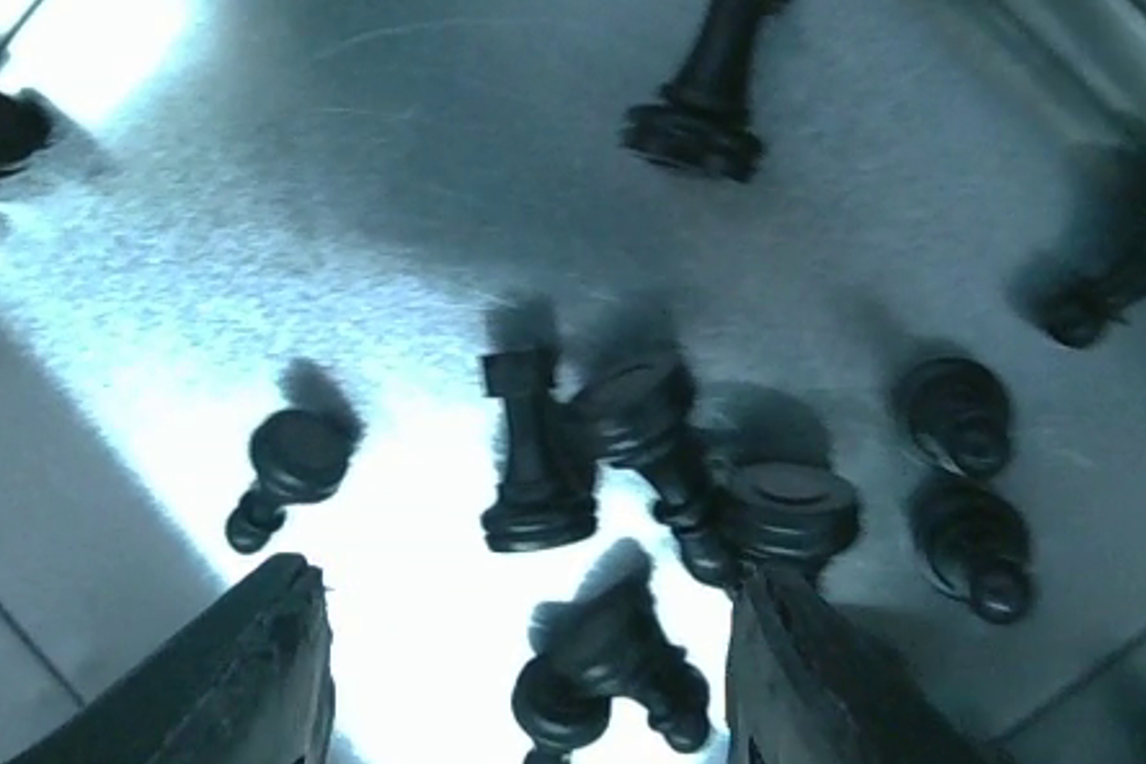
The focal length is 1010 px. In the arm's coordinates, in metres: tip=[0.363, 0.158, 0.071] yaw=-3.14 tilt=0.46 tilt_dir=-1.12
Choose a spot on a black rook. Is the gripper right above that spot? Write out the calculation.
Black rook: pixel (532, 458)
Spot straight below the gripper: (609, 474)
Gap right in the image ≈ -0.012 m
Gap up in the image ≈ 0.001 m
Image right, in the arm's axes = (cos(yaw), sin(yaw)) = (cos(-3.14), sin(-3.14)) = (-1.000, -0.002)
Image up, in the arm's axes = (-sin(yaw), cos(yaw)) = (0.002, -1.000)
Move = gap right × image right + gap up × image up = -0.012 × (-1.000, -0.002) + 0.001 × (0.002, -1.000) = (0.012, -0.001) m
Target = tip + move = (0.363, 0.158) + (0.012, -0.001) = (0.375, 0.157) m
Distance to move = √(0.012² + (-0.001)²) = 0.012 m
Lined up (within 0.02 m)? 0.012 < 0.02, so yes
